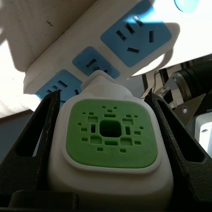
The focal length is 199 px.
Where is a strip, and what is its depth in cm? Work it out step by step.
Position in the image: (103, 50)
Opposite edges: (23, 84), (146, 20)
Apparent size = sqrt((146 - 23)^2 + (84 - 20)^2) = 139 px
Real size: about 10.3 cm
Distance = focal length * real size / apparent size = 199 * 10.3 / 139 = 14.7 cm
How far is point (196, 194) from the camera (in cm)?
6.2
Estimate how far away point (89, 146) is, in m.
0.074
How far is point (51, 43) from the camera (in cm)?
16.1
